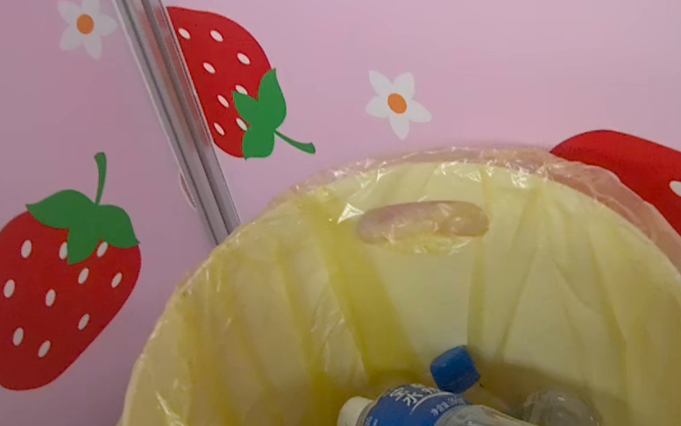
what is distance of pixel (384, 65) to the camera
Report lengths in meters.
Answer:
0.487 metres
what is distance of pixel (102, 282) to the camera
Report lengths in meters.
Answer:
0.647 metres
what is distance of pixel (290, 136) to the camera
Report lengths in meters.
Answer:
0.606 metres
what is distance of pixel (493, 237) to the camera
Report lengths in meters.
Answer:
0.390 metres
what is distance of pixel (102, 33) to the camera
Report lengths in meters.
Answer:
0.584 metres
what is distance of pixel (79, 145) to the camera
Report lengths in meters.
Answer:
0.591 metres
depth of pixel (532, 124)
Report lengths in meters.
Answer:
0.439 metres
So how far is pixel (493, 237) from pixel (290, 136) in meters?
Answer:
0.278 metres
